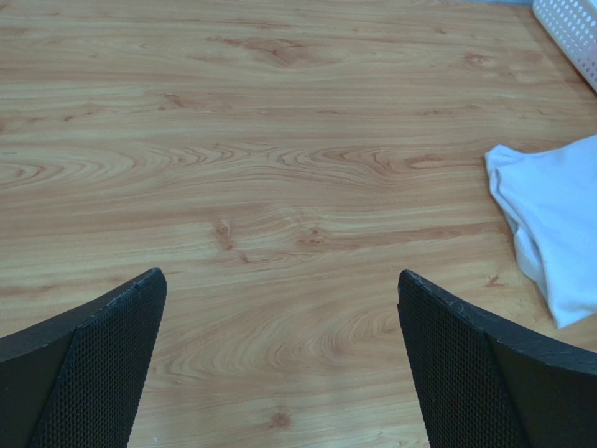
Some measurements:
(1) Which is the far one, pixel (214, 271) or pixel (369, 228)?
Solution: Pixel (369, 228)
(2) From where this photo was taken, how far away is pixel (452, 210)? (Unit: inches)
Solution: 18.3 in
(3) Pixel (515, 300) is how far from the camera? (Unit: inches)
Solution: 16.7 in
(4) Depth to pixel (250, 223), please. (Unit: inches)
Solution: 15.7 in
